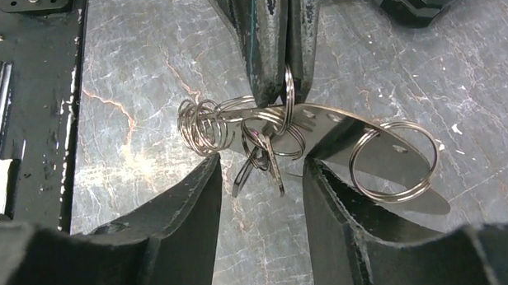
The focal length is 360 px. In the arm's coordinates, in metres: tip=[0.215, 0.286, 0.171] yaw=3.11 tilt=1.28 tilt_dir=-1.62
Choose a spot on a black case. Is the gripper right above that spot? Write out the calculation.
Black case: pixel (411, 2)
Going straight down, the gripper lands at: (261, 160)
Offset right in the picture ≈ 0.141 m
Offset up in the picture ≈ 0.185 m
Picture right, in the arm's axes = (cos(yaw), sin(yaw)) = (cos(3.11), sin(3.11)) = (-1.000, 0.032)
Picture up, in the arm's axes = (-sin(yaw), cos(yaw)) = (-0.032, -1.000)
Move = offset right × picture right + offset up × picture up = 0.141 × (-1.000, 0.032) + 0.185 × (-0.032, -1.000) = (-0.147, -0.180) m
New position = tip + move = (0.215, 0.286) + (-0.147, -0.180) = (0.068, 0.106) m
Length of the move = √((-0.147)² + (-0.180)²) = 0.232 m
Lined up (within 0.02 m)? 0.232 ≥ 0.02, so no
